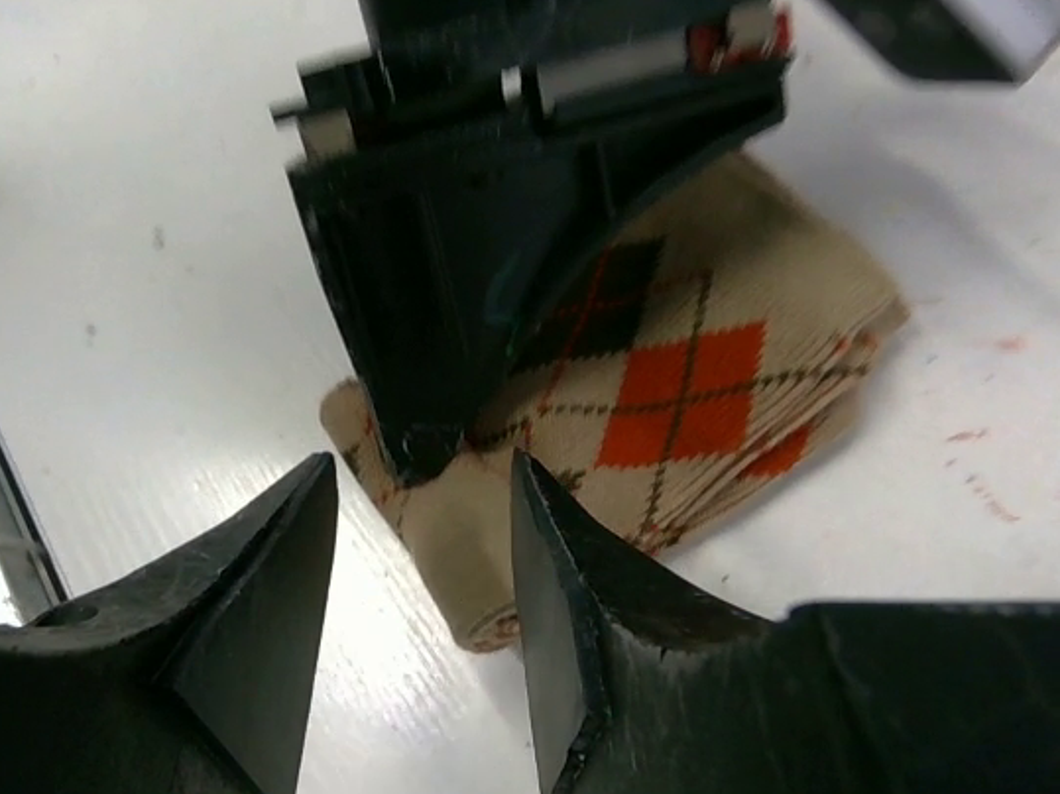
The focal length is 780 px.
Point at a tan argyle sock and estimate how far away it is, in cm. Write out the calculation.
Location: (708, 354)
Edge pixels: (395, 531), (866, 254)
Size in pixels = √((866 - 395)² + (531 - 254)²) = 546 px
Real size ≈ 13.2 cm
Depth = focal length × real size / size in pixels = 780 × 13.2 / 546 = 18.9 cm
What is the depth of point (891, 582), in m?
0.18
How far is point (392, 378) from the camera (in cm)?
17.5
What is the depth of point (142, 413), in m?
0.25
